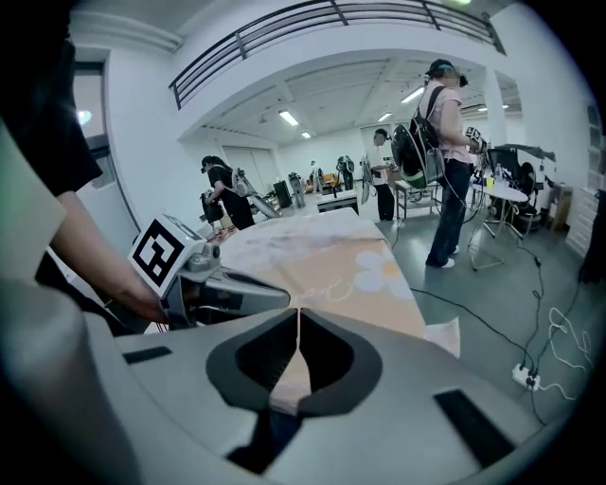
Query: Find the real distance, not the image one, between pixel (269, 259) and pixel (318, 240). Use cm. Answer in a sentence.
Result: Pixel (318, 240) lies at a distance from pixel (269, 259) of about 16.8 centimeters.
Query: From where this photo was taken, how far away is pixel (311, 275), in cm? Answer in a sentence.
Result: Pixel (311, 275) has a depth from the camera of 34.6 centimeters.
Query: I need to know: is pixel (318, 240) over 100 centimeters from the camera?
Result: no
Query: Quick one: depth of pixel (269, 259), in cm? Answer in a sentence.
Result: In camera coordinates, pixel (269, 259) has a depth of 45.4 centimeters.
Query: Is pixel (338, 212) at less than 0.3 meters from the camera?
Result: no
